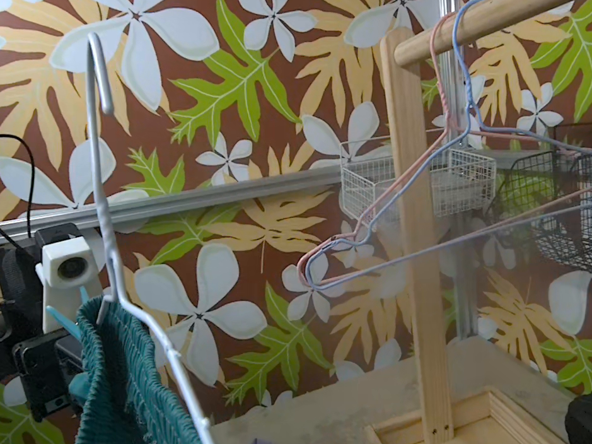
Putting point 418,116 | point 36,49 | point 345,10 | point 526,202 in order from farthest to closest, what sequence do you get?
point 345,10 > point 526,202 > point 36,49 > point 418,116

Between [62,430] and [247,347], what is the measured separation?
0.348 meters

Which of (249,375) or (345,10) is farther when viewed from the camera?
(249,375)

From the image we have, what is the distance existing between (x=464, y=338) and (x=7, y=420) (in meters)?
0.930

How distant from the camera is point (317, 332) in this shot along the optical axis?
91.5cm

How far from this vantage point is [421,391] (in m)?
0.627

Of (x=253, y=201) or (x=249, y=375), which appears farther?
(x=249, y=375)

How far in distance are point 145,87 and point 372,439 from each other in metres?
0.645

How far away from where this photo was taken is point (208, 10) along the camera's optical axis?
76.2cm

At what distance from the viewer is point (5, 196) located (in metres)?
0.723

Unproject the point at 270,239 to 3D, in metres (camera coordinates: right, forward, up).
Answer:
(-0.047, 0.854, -0.033)

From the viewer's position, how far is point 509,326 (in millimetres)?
875

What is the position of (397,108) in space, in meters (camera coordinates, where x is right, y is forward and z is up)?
(0.135, 0.549, 0.137)

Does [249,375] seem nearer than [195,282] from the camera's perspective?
No

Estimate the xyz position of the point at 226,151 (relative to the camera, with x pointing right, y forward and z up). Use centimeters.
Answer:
(-12.4, 80.5, 12.0)

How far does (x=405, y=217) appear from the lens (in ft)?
1.884

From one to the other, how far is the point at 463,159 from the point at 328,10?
38.7 centimetres

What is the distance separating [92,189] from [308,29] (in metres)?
0.468

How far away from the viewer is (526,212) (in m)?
0.755

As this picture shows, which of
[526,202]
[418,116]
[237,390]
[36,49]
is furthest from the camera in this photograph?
[237,390]

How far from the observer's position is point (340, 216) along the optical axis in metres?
0.886

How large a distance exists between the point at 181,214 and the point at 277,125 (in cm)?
23.7

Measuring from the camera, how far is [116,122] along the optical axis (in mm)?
749
